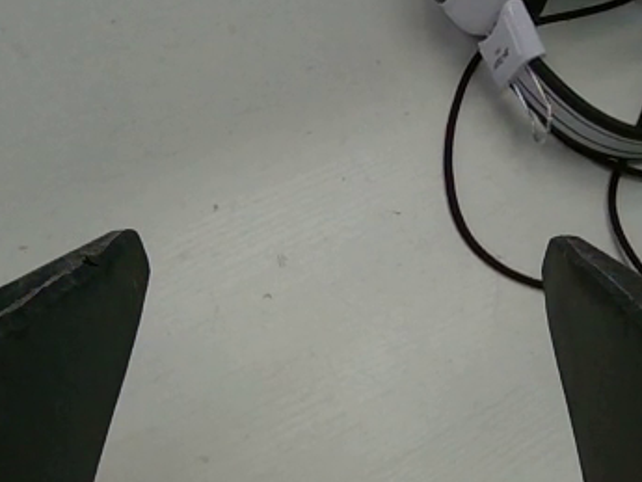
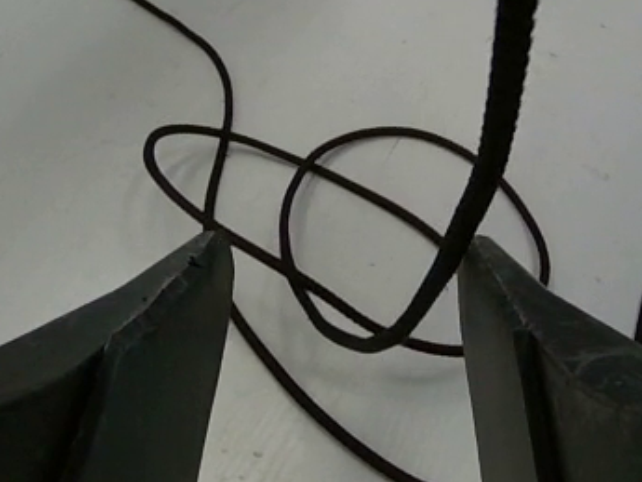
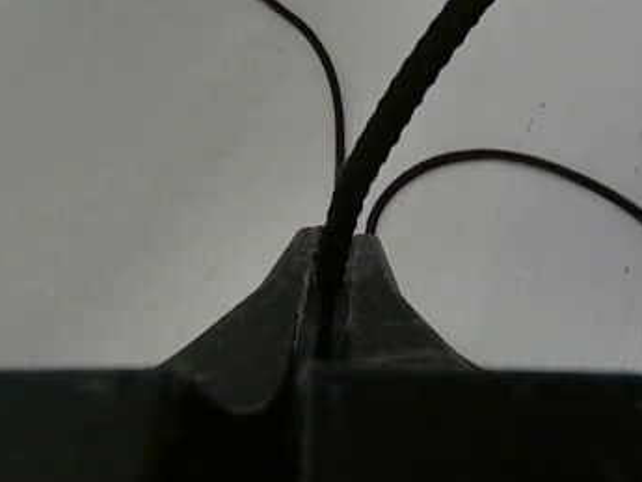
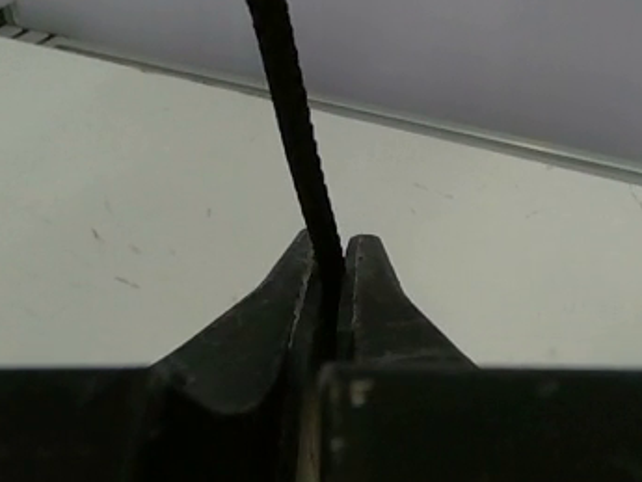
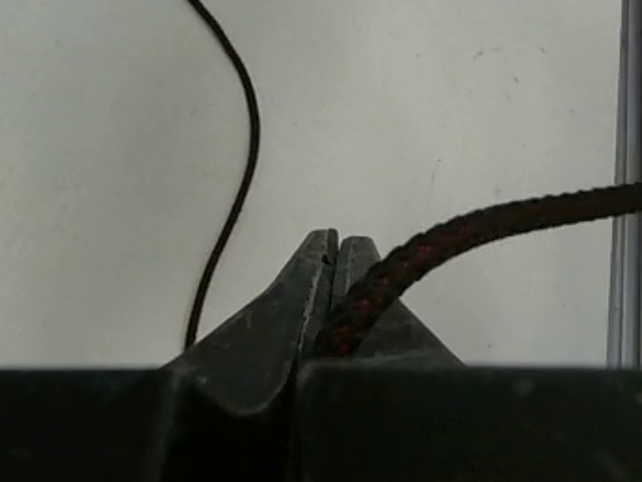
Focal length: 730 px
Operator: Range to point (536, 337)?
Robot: 43.5 centimetres
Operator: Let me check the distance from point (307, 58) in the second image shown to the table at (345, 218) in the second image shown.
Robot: 11.6 centimetres
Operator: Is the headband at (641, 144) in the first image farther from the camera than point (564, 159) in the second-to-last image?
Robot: no
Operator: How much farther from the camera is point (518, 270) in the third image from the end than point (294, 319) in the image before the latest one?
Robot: 20.1 centimetres
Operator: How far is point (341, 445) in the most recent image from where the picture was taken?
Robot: 3.5 centimetres
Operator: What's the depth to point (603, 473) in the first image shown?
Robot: 11.5 centimetres
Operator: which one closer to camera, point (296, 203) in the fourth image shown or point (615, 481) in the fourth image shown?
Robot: point (615, 481) in the fourth image shown
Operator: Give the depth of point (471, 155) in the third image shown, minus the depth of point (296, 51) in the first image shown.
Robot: -10.3 centimetres
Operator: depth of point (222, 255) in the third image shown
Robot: 31.4 centimetres
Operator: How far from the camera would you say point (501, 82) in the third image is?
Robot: 34.1 centimetres
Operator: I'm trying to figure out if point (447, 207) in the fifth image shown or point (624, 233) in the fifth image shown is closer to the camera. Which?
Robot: point (447, 207) in the fifth image shown
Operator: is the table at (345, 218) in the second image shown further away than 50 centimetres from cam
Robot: no
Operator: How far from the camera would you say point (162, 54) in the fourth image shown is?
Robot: 61.1 centimetres
